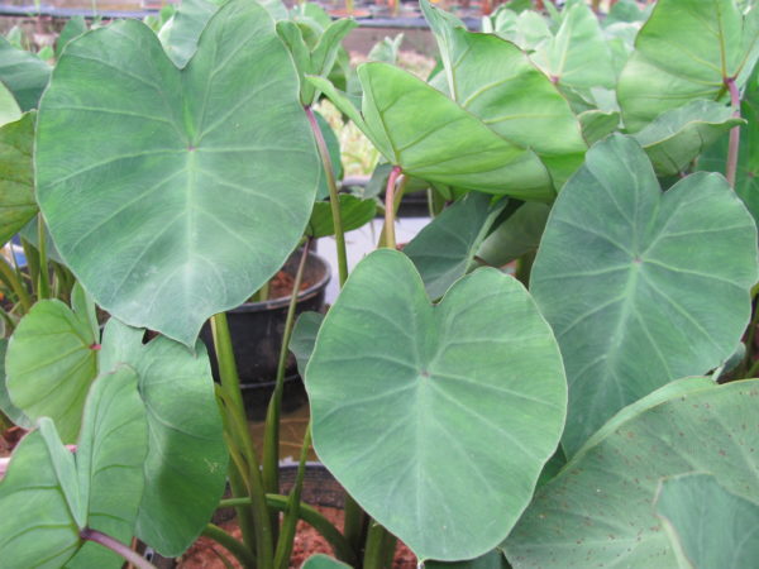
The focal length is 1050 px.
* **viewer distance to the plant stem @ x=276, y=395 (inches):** 39.6
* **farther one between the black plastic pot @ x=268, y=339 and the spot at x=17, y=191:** black plastic pot @ x=268, y=339
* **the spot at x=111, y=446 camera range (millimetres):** 759
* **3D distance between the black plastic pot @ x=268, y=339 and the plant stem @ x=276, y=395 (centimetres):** 50.2
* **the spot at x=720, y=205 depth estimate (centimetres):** 84.5
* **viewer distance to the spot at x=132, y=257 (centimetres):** 80.3
